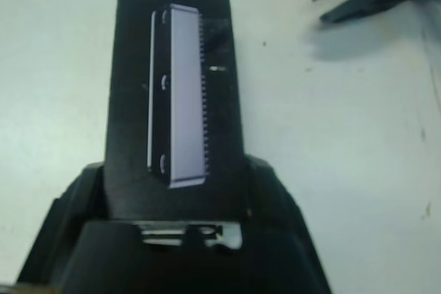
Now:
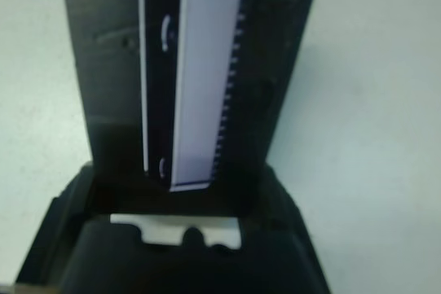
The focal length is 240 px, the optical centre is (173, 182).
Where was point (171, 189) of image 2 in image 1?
moved
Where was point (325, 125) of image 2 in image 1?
hidden
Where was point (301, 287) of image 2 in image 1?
on the gripper
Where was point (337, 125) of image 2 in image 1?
hidden
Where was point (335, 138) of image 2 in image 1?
hidden
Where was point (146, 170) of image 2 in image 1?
moved
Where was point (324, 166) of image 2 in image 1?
hidden
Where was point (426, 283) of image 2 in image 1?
out of view
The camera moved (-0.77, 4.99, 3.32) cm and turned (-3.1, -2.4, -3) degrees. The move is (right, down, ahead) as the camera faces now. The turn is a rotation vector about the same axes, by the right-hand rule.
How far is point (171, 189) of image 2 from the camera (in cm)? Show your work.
Match in image 1: it moved, so can't triangulate
Depth ≈ 9.2 cm
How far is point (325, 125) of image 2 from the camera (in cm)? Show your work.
Match in image 1: hidden, so can't triangulate
Depth ≈ 13.9 cm
